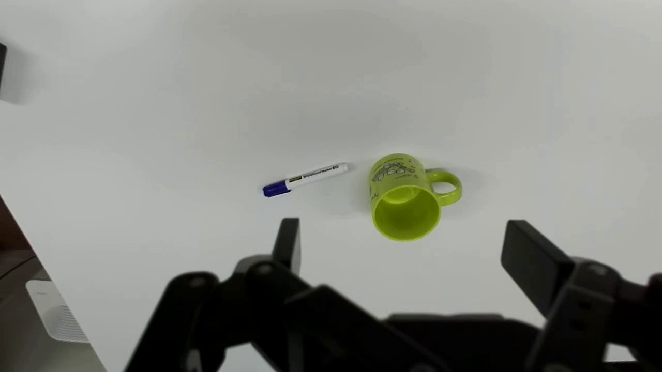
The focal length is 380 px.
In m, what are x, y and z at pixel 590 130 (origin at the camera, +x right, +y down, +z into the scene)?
(0.352, -0.078, 0.520)

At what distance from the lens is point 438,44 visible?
470 millimetres

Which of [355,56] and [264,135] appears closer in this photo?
[355,56]

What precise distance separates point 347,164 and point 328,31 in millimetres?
183

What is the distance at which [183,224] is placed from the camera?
61.5 centimetres

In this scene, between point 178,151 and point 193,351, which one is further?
point 178,151

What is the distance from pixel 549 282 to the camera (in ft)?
0.420

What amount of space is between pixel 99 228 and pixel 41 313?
0.649 m

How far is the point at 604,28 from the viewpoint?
1.501 ft

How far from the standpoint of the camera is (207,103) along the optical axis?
0.513 m

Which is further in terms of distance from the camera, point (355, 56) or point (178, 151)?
point (178, 151)

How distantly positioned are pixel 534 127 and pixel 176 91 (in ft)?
1.600

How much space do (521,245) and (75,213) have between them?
2.215ft

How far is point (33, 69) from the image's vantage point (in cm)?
50.0

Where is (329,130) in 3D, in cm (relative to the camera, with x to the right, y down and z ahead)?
(-0.6, -8.0, 52.7)

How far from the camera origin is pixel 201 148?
1.793 ft

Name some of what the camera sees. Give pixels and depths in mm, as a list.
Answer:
- pen (306,179): 555 mm
- tabletop (170,135): 538 mm

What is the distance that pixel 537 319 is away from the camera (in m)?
0.707
